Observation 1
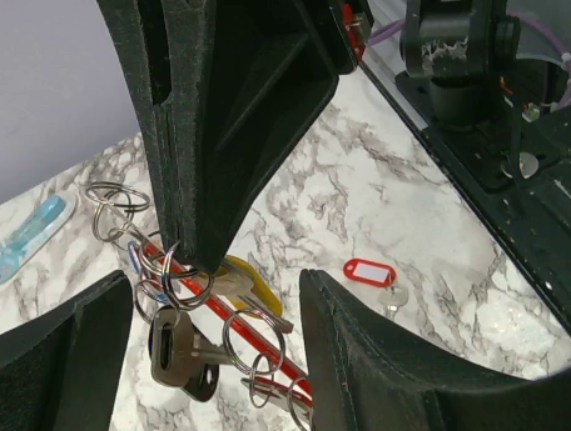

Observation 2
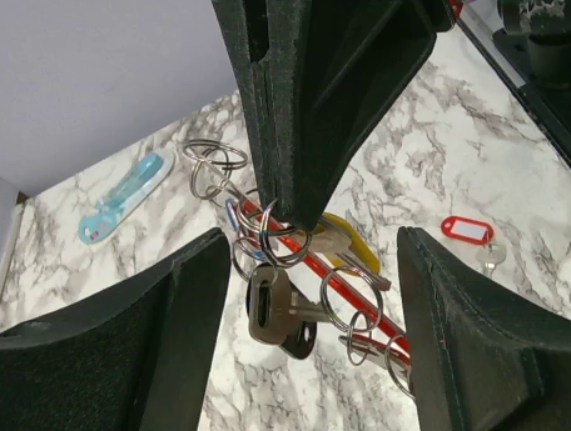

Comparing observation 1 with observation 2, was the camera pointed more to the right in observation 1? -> Yes.
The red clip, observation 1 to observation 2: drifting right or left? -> Right.
